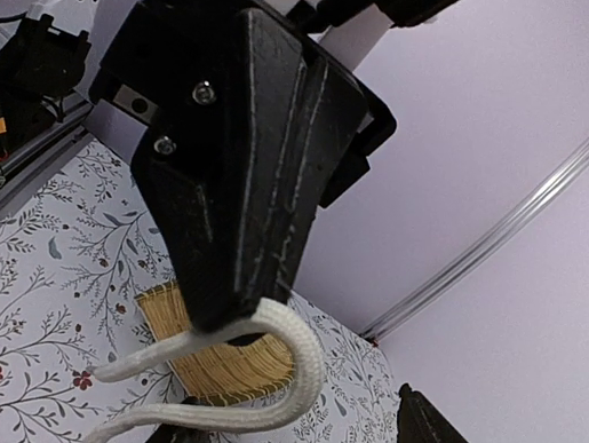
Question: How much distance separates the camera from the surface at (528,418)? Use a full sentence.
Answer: The depth of the surface at (528,418) is 19.1 in.

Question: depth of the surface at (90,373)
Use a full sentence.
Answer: The surface at (90,373) sits 11.2 in from the camera.

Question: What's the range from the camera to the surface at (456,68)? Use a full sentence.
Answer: Seen from the camera, the surface at (456,68) lies at a depth of 22.9 in.

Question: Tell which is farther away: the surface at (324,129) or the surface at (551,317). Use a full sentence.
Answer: Comparing how far the surface at (324,129) and the surface at (551,317) are from the camera, the farther is the surface at (551,317).

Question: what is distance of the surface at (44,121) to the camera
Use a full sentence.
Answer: The z-distance from the camera to the surface at (44,121) is 17.0 in.

